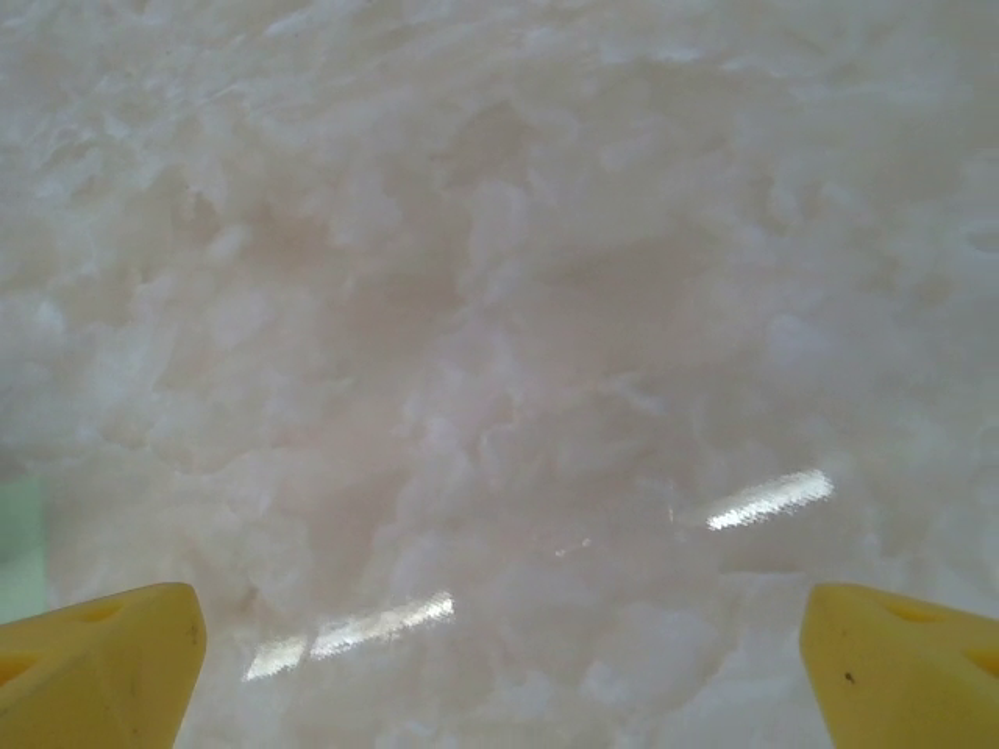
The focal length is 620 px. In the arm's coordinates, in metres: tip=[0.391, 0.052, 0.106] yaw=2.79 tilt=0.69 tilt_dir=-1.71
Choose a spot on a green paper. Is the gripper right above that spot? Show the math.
Green paper: pixel (22, 514)
Spot straight below the gripper: (558, 566)
Offset right in the picture ≈ -0.198 m
Offset up in the picture ≈ 0.017 m
Picture right, in the arm's axes = (cos(yaw), sin(yaw)) = (cos(2.79), sin(2.79)) = (-0.939, 0.344)
Picture up, in the arm's axes = (-sin(yaw), cos(yaw)) = (-0.344, -0.939)
Move = offset right * picture right + offset up * picture up = -0.198 * (-0.939, 0.344) + 0.017 * (-0.344, -0.939) = (0.180, -0.084) m
Goal = tip + move = (0.391, 0.052) + (0.180, -0.084) = (0.571, -0.032) m
Distance to move = sqrt(0.180^2 + (-0.084)^2) = 0.199 m
Lined up (within 0.02 m)? 0.199 >= 0.02, so no
